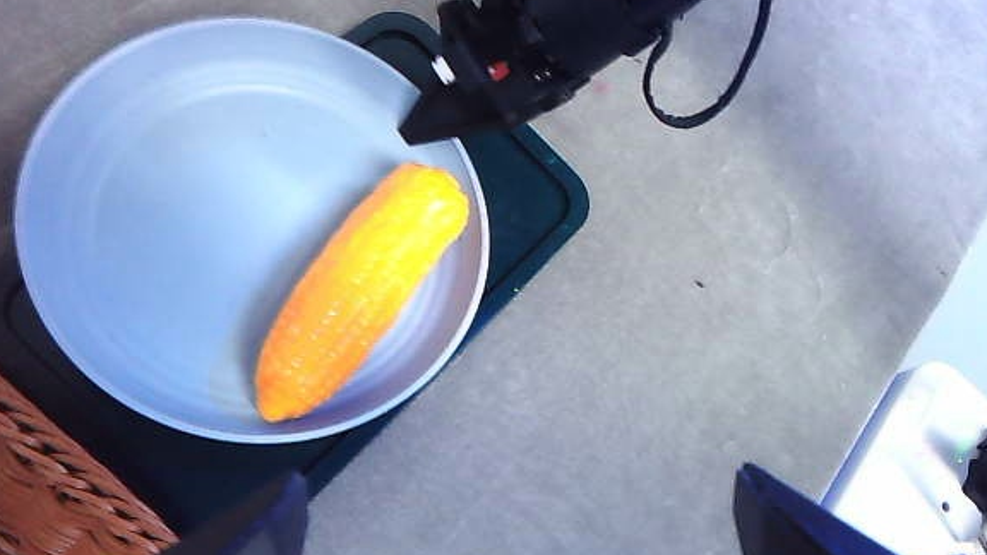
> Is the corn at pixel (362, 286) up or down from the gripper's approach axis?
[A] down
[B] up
A
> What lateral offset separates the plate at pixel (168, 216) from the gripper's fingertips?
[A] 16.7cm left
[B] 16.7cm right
A
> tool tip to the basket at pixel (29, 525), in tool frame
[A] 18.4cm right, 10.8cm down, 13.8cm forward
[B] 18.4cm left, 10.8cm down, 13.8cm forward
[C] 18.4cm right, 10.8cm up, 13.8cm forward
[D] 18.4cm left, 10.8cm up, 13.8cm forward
B
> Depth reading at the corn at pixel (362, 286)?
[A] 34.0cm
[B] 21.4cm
A
